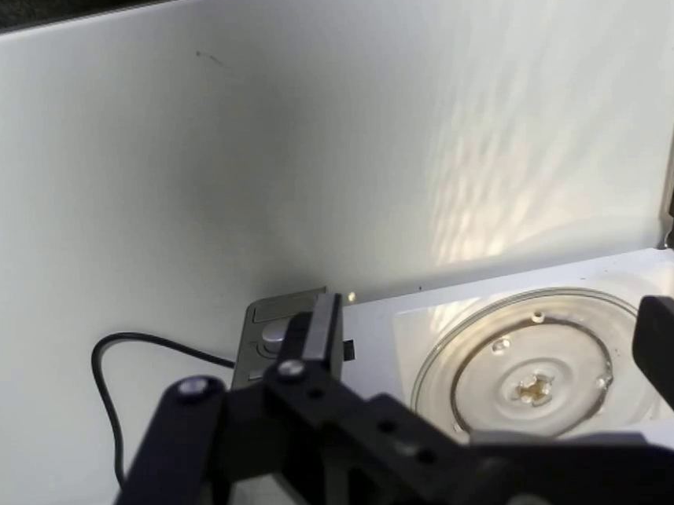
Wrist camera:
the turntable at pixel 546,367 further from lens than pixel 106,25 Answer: Yes.
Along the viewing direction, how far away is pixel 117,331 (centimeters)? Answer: 56.3 cm.
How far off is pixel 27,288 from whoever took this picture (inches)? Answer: 21.1 in.
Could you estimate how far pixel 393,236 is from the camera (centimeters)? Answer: 52.1 cm.
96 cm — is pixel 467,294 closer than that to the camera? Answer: Yes.
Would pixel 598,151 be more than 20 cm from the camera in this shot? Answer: Yes.
